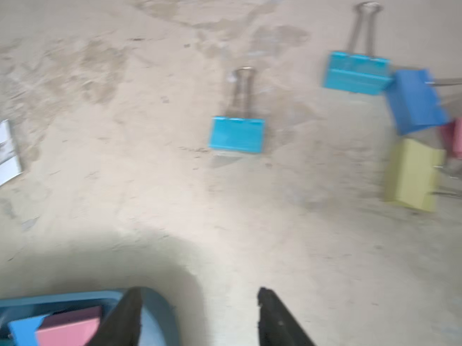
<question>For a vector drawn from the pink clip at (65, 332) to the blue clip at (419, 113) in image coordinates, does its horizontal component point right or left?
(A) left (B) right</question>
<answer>(B)</answer>
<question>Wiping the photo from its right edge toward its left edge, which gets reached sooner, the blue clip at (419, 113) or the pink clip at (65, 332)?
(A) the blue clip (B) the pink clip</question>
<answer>(A)</answer>
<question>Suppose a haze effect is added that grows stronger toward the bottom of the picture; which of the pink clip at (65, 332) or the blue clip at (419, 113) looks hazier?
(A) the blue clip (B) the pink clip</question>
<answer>(B)</answer>
